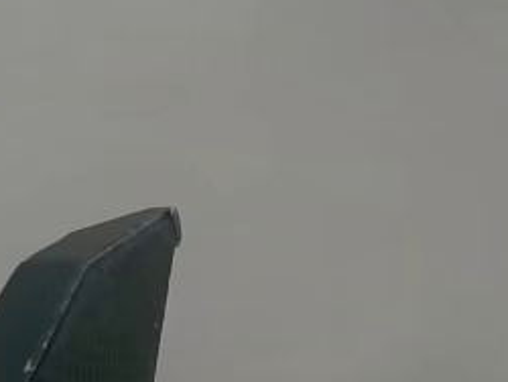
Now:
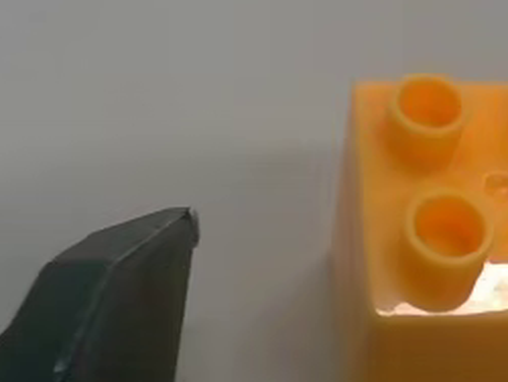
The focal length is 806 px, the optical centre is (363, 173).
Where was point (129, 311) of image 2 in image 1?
on the gripper
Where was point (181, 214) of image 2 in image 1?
on the gripper
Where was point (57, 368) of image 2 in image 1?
on the gripper
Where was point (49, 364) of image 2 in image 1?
on the gripper
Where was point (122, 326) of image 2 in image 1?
on the gripper
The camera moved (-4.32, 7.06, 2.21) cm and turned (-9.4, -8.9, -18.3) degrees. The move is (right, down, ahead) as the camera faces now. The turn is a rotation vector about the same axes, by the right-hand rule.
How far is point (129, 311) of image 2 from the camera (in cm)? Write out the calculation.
Match in image 1: it moves with the camera, so can't triangulate
Depth ≈ 7.5 cm
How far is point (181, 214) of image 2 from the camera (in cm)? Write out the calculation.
Match in image 1: it moves with the camera, so can't triangulate
Depth ≈ 9.3 cm
